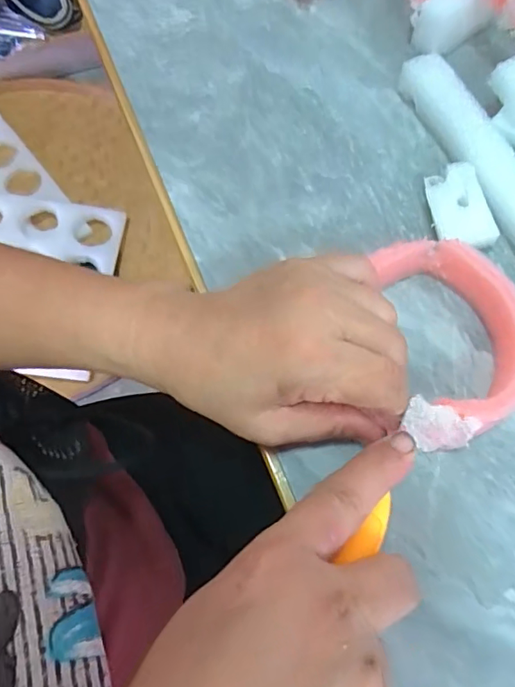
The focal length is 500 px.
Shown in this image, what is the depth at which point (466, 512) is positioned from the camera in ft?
0.717

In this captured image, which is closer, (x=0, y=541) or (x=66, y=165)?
(x=0, y=541)

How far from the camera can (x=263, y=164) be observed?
276mm

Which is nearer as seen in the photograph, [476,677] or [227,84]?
[476,677]

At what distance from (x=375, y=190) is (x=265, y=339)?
13.6 cm

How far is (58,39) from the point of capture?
3.743ft

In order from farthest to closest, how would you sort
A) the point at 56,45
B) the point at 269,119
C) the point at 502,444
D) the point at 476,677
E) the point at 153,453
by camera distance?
the point at 56,45
the point at 153,453
the point at 269,119
the point at 502,444
the point at 476,677

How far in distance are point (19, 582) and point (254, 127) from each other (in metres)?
0.253

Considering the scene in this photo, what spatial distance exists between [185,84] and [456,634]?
315 mm

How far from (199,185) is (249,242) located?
0.045m

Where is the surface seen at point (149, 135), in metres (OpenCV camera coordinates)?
(-0.060, -0.119, 0.283)

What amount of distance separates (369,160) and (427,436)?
158mm

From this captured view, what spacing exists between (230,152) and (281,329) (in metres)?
0.143

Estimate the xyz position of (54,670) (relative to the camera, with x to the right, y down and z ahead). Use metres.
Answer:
(-0.080, 0.130, 0.213)

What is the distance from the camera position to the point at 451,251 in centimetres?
23.4

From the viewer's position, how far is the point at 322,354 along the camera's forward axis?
177 millimetres

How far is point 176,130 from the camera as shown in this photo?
0.284 metres

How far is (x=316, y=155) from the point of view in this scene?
27.8cm

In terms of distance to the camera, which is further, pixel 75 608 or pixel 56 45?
pixel 56 45

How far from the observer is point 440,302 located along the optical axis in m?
0.249

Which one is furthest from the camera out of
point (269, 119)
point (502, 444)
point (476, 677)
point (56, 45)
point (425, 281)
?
point (56, 45)

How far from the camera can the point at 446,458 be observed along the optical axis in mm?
226

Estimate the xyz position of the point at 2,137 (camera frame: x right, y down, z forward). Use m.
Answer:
(-0.589, -0.482, 1.192)
